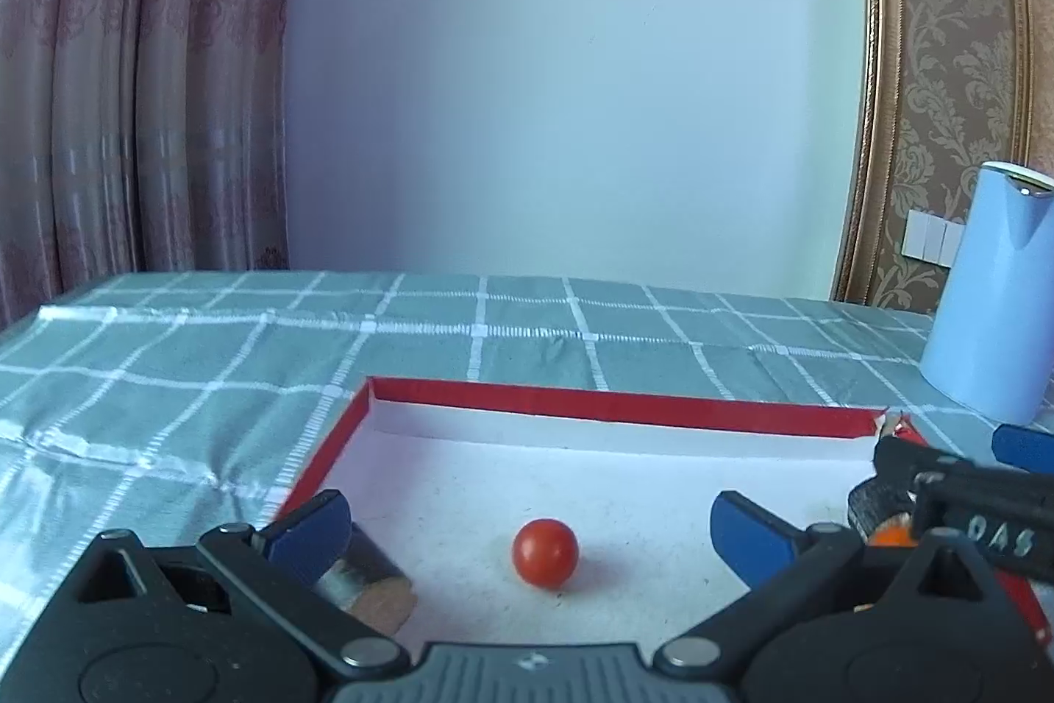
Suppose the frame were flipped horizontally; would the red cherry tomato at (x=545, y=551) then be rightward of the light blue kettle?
yes
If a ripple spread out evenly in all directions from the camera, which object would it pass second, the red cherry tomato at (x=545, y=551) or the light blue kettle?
the light blue kettle
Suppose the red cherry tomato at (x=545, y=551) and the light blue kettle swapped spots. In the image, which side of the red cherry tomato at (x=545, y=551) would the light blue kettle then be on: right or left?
left
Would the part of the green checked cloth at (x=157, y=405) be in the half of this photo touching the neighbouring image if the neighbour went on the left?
yes
